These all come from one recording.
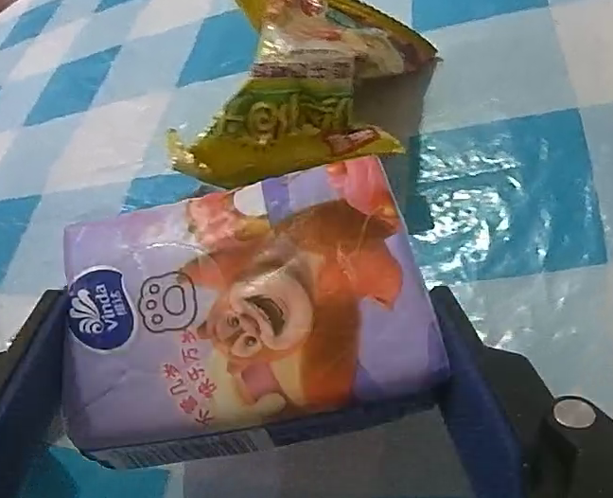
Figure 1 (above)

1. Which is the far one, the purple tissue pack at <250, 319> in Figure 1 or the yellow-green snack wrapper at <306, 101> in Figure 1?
The yellow-green snack wrapper.
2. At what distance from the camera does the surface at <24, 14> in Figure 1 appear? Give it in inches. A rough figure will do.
17in.
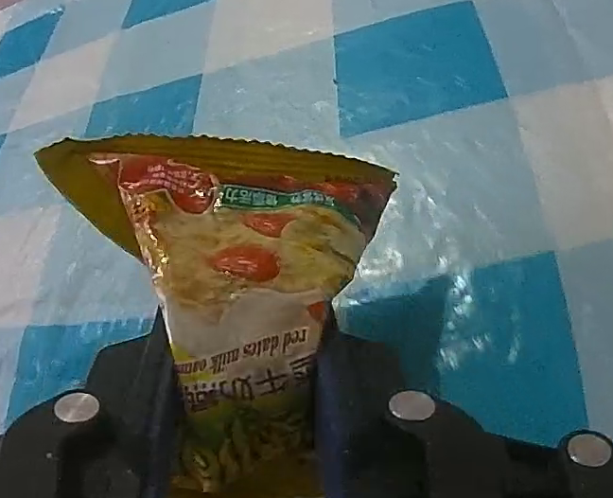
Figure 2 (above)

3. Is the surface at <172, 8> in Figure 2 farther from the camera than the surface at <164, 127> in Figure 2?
Yes.
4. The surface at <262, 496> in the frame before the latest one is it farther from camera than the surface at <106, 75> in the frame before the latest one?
No.
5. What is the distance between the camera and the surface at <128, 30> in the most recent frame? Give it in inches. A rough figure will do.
11in.
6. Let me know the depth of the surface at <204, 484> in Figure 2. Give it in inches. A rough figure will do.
4in.
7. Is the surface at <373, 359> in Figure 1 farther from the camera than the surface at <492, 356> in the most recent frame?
No.
